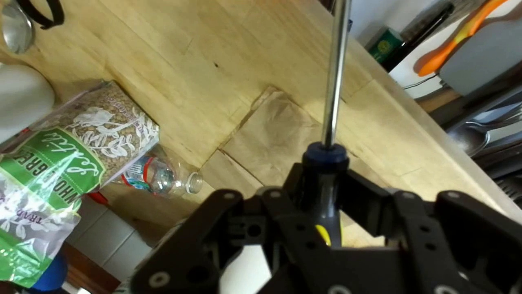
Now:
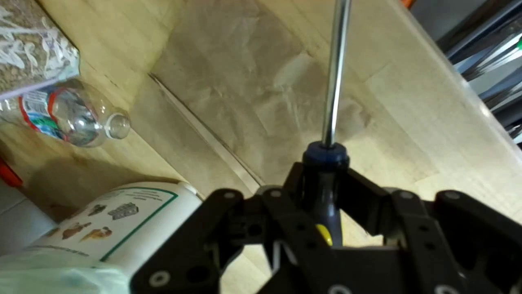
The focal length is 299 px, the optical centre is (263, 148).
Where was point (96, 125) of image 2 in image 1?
[178, 184]
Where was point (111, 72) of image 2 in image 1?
[187, 143]
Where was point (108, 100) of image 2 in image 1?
[183, 159]
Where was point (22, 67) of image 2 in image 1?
[126, 155]
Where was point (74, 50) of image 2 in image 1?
[156, 127]
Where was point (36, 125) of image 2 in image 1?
[132, 184]
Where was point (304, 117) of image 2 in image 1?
hidden
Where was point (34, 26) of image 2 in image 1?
[129, 118]
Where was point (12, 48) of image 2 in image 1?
[119, 143]
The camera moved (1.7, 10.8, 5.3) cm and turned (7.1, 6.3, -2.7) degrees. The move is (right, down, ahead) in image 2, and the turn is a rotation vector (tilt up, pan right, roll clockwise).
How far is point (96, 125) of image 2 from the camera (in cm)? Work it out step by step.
Same point in image 1: (178, 184)
Lens distortion: small
With the camera's turn undone = (178, 184) rotated by (-7.1, -6.3, 2.7) degrees = (136, 219)
Parallax in y = 219 - 125 = 94 px
Pixels from centre = 219 - 148 = 71 px
Depth = (focal length * move down - pixels from centre * move ahead) / parallax = (299 * 10.8 - 71 * 5.3) / 94 = (3229.2 - 376.3) / 94 = 2852.9 / 94 = 30.4 cm
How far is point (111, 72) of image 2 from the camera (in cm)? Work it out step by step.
Same point in image 1: (187, 143)
Lens distortion: small
With the camera's turn undone = (187, 143) rotated by (-7.1, -6.3, 2.7) degrees = (150, 176)
Parallax in y = 176 - 72 = 104 px
Pixels from centre = 176 - 148 = 28 px
Depth = (focal length * move down - pixels from centre * move ahead) / parallax = (299 * 10.8 - 28 * 5.3) / 104 = (3229.2 - 148.4) / 104 = 3080.8 / 104 = 29.6 cm
